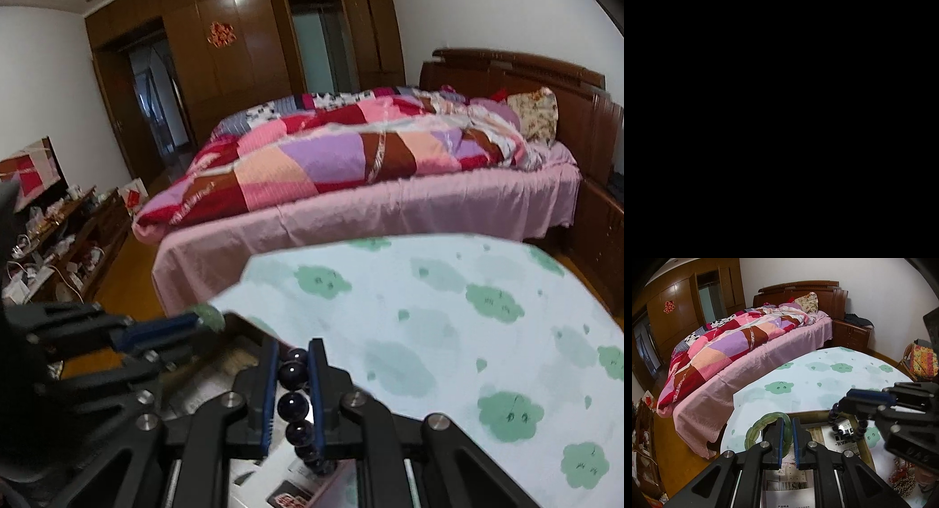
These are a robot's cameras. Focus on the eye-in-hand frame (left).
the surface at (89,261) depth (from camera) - 137 cm.
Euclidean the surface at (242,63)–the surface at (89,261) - 249 cm.
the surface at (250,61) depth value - 242 cm.
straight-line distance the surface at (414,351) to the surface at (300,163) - 68 cm.
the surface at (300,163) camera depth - 78 cm.
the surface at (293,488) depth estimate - 14 cm.
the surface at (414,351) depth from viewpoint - 22 cm.
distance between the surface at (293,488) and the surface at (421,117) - 127 cm.
